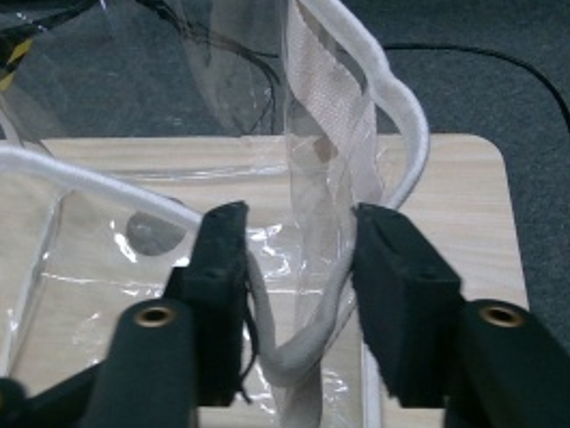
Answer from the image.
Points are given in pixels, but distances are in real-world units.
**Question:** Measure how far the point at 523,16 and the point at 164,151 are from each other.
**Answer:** 129.1cm

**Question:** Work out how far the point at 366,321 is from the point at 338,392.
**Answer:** 20.4cm

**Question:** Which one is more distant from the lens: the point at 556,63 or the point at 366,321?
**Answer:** the point at 556,63

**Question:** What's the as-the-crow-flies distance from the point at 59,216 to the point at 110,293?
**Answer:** 8.8cm

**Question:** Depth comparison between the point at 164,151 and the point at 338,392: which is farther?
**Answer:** the point at 164,151

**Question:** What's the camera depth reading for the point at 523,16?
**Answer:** 130.9cm

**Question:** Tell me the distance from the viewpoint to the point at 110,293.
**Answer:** 32.8cm

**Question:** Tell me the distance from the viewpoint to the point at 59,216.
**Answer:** 36.5cm

